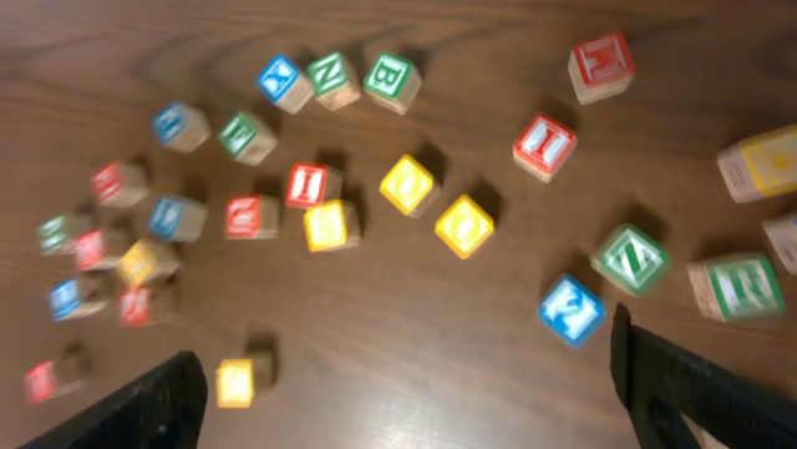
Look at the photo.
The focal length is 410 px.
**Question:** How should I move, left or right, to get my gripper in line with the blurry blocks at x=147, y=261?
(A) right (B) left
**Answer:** B

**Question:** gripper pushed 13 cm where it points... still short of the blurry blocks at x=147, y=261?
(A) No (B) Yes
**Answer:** B

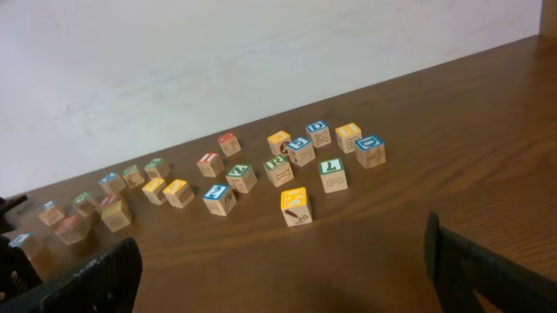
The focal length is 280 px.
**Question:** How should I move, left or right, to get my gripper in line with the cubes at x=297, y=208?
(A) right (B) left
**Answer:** A

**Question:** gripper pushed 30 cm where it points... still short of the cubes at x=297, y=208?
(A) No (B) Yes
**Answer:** A

